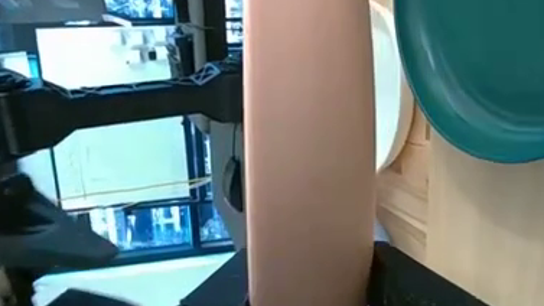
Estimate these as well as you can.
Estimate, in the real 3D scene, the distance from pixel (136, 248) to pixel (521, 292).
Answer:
353.2 cm
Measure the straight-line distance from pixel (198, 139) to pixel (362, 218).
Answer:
326.6 cm
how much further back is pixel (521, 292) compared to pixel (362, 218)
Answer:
17.6 cm
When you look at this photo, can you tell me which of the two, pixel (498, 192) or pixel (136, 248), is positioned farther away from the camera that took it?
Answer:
pixel (136, 248)
